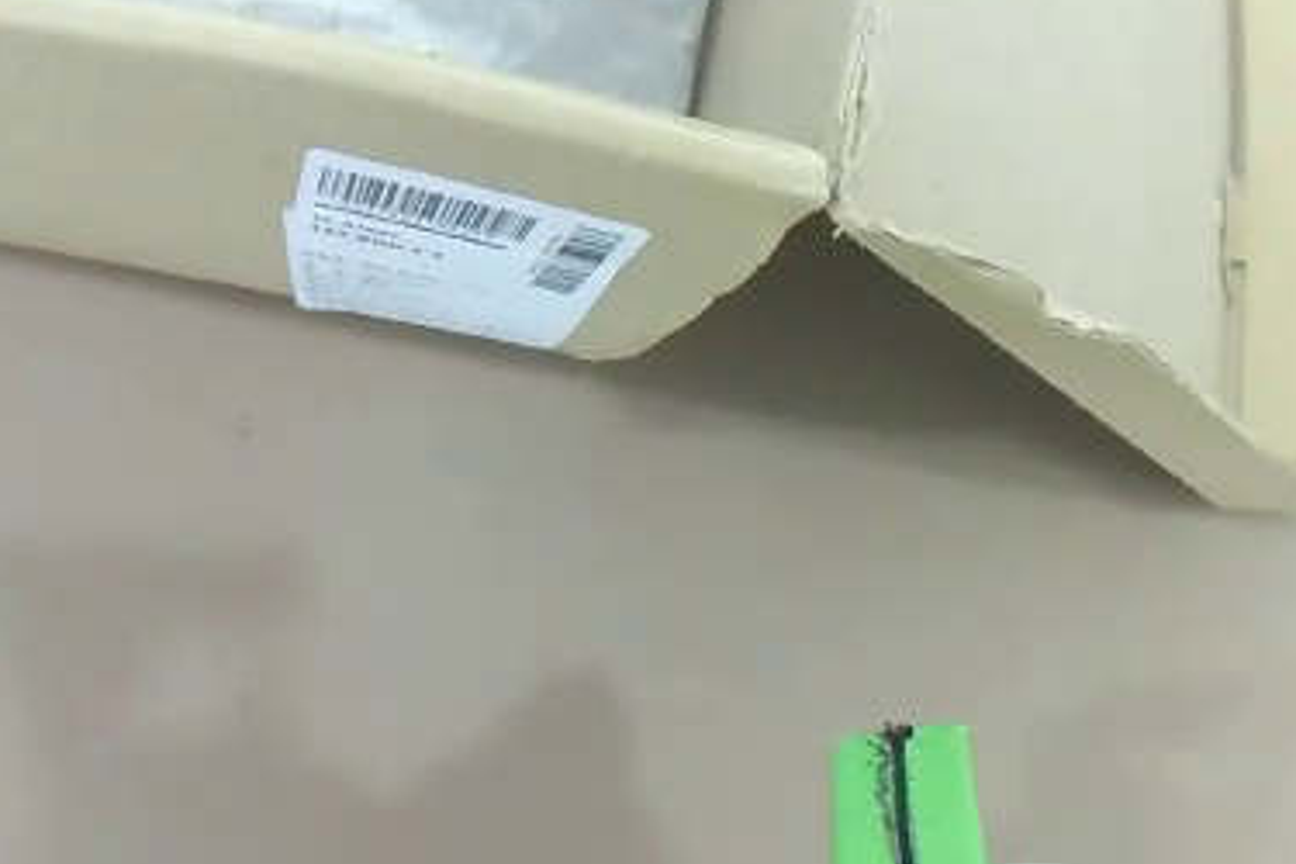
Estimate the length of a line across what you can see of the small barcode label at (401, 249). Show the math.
Physical span ~ 5.2 cm
Opposite edges: (286, 222), (598, 297)
Span in pixels = sqrt((598 - 286)**2 + (297 - 222)**2) = 321 px
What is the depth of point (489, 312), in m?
0.218
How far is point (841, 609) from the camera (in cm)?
28.7
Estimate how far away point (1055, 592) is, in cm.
30.9
